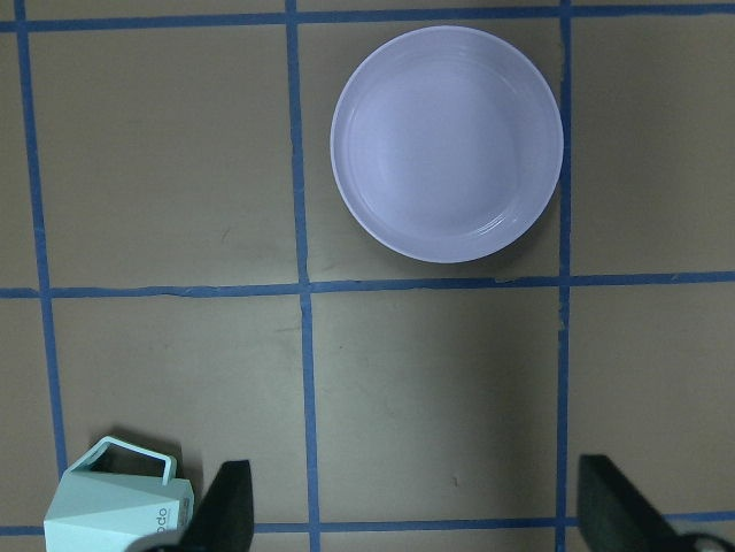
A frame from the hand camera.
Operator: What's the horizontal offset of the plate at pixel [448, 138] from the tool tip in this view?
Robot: Right 2.2 inches.
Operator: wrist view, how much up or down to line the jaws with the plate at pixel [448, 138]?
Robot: Up 5.7 inches.
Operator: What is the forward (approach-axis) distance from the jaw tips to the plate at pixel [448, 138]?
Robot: 13.3 inches.
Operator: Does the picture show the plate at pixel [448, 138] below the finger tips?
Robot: No.
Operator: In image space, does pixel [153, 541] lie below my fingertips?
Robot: Yes.
